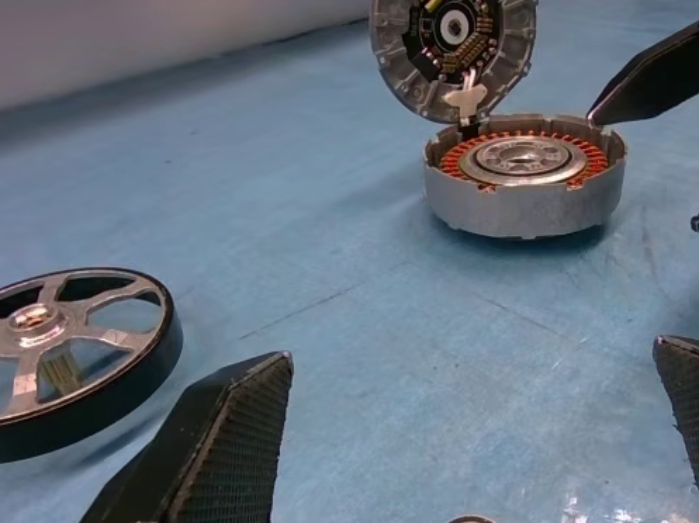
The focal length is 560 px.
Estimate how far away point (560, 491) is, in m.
0.159
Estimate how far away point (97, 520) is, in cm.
6.1
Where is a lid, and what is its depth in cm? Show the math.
Position in the image: (452, 16)
Endpoints: (370, 35), (535, 35)
Size in the image = 535 - 370 = 165 px
Actual size ~ 8.1 cm
Depth = focal length * actual size / size in the image = 560 * 8.1 / 165 = 27.5 cm
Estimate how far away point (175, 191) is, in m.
0.328
